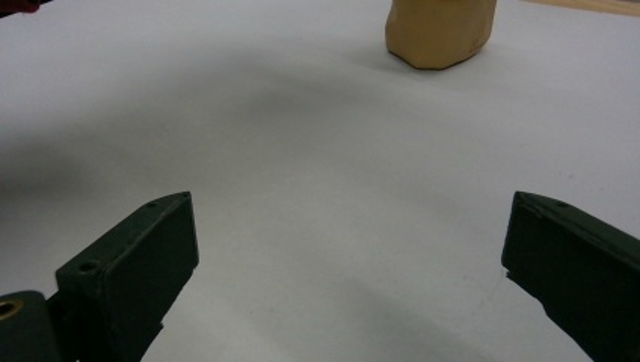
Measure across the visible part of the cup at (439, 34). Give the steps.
Physical span ≈ 8.1 cm
Endpoints: (385, 34), (489, 34)
Span in the image = 489 - 385 = 104 px
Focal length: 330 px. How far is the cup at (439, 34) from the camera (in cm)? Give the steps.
Distance = focal length * physical span / span in the image = 330 * 8.1 / 104 = 25.7 cm
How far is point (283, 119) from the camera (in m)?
0.23
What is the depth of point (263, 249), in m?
0.17
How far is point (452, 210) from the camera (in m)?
0.17
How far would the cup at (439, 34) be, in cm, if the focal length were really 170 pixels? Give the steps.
Distance = focal length * physical span / span in the image = 170 * 8.1 / 104 = 13.2 cm
